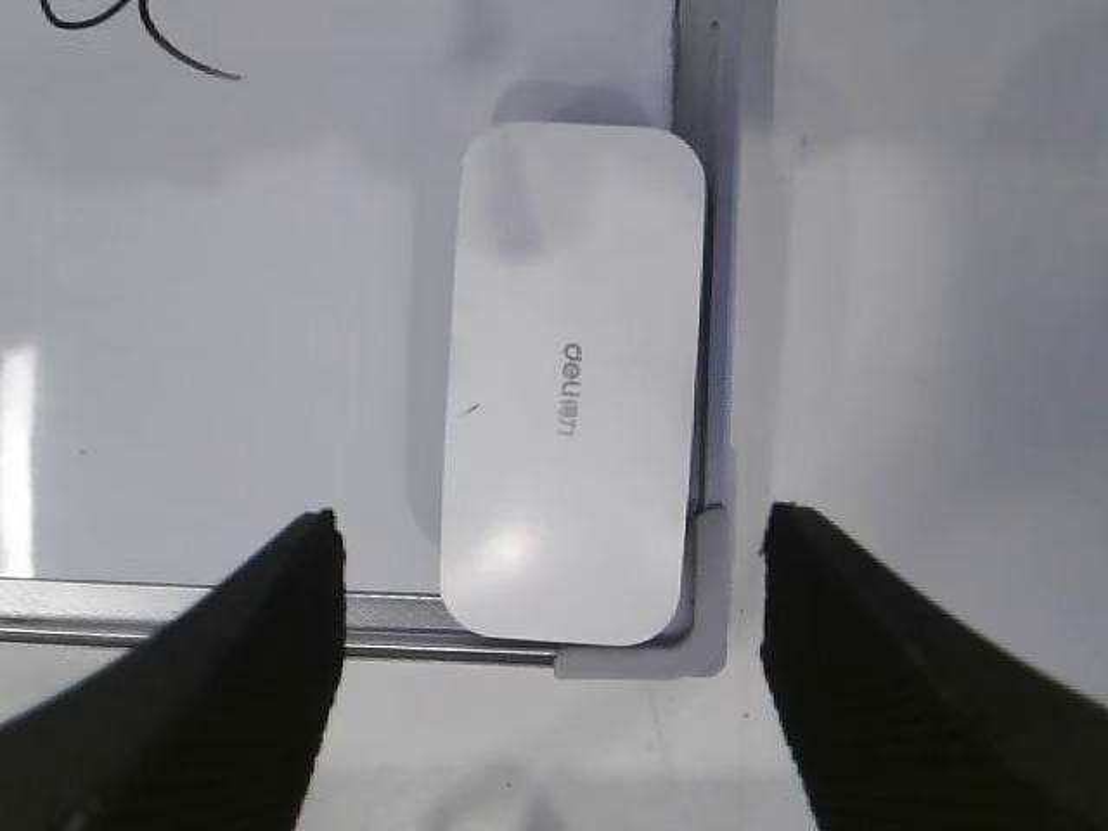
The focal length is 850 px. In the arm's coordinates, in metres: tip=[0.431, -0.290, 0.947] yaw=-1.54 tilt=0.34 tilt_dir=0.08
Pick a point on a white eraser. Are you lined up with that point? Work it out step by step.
White eraser: pixel (570, 383)
Going straight down, the gripper lands at: (549, 456)
Offset right in the image ≈ 0.006 m
Offset up in the image ≈ 0.018 m
Image right, in the arm's axes = (cos(yaw), sin(yaw)) = (cos(-1.54), sin(-1.54)) = (0.031, -1.000)
Image up, in the arm's axes = (-sin(yaw), cos(yaw)) = (1.000, 0.031)
Move = offset right * image right + offset up * image up = 0.006 * (0.031, -1.000) + 0.018 * (1.000, 0.031) = (0.018, -0.005) m
New position = tip + move = (0.431, -0.290) + (0.018, -0.005) = (0.449, -0.295) m
Length of the move = sqrt(0.018^2 + (-0.005)^2) = 0.019 m
Lined up (within 0.02 m)? 0.019 < 0.02, so yes
